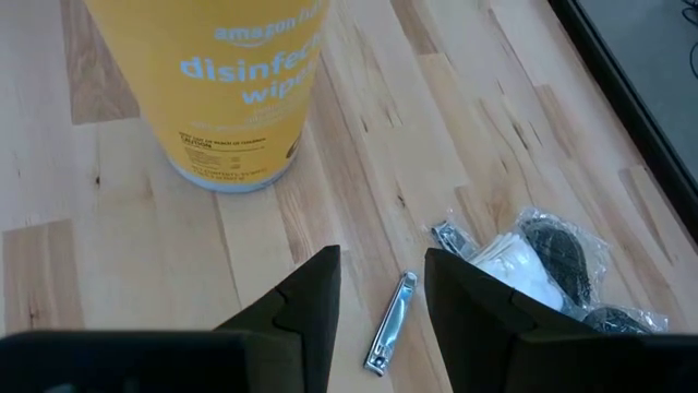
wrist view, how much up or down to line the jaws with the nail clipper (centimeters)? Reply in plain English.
Offset is 12.3 centimetres down.
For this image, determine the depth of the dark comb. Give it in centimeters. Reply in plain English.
Its depth is about 31.1 centimetres.
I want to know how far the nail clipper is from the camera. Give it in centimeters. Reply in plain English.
About 26.0 centimetres from the camera.
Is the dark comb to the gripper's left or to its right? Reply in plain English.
Right, as far as I can tell.
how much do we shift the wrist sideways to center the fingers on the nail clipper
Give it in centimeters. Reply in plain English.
From here, 1.9 centimetres right.
